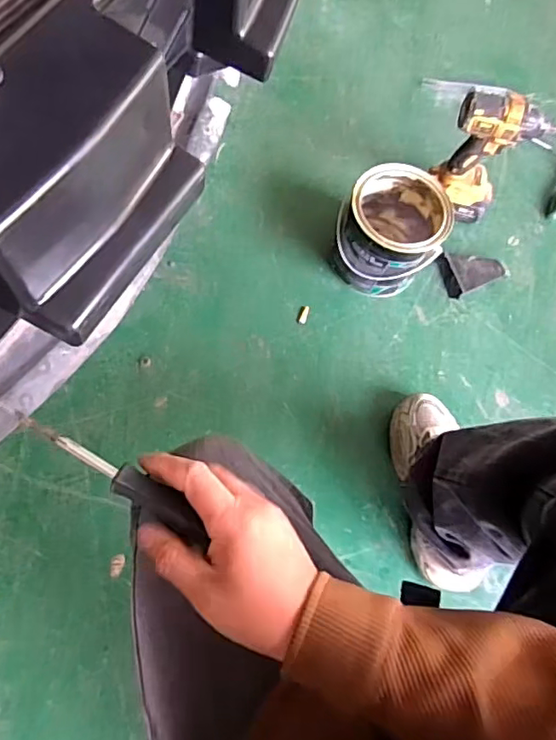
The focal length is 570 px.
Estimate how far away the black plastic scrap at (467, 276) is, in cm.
103.4
